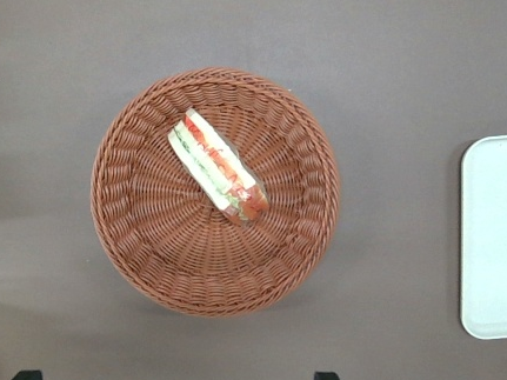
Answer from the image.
The real-world width of the round brown wicker basket at (201, 264) is close to 29.0 cm.
From the lens, the round brown wicker basket at (201, 264) is about 59.5 cm away.
